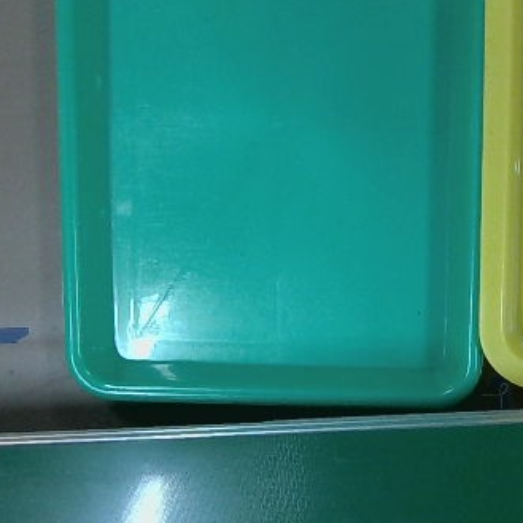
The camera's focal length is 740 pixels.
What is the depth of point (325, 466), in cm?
40.3
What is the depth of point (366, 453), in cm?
40.1
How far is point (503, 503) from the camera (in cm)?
40.0
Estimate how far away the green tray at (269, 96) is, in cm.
44.2
